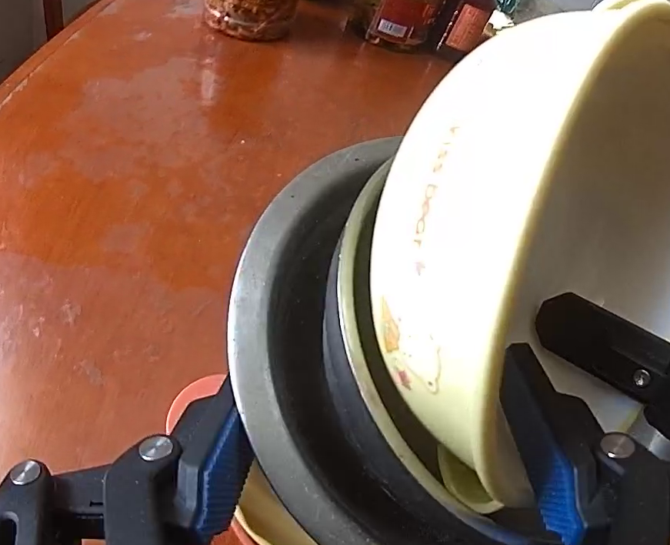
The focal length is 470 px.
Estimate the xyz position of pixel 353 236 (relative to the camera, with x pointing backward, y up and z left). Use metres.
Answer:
(-0.110, 0.008, -0.004)

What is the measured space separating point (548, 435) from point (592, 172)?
0.276 feet

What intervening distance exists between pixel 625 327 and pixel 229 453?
109 mm

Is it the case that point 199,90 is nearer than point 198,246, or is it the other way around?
point 198,246

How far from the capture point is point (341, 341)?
100mm

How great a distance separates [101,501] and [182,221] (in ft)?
0.753

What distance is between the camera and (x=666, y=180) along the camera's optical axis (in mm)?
118

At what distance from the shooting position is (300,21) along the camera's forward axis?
48.5 centimetres

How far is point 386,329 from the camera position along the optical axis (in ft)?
0.296

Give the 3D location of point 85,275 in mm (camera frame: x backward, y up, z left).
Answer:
(-240, -4, 141)

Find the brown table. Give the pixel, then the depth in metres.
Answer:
[101, 172], 0.285 metres

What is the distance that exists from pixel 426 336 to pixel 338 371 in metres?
0.027

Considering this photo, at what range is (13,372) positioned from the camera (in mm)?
195

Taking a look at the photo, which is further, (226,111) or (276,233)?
(226,111)

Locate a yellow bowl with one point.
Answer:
[555, 187]

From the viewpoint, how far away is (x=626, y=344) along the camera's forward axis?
113 millimetres

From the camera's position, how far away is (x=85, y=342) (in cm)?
21.8

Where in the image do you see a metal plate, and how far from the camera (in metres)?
[278,349], 0.100 metres

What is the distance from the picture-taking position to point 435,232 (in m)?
0.078

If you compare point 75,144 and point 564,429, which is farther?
point 75,144
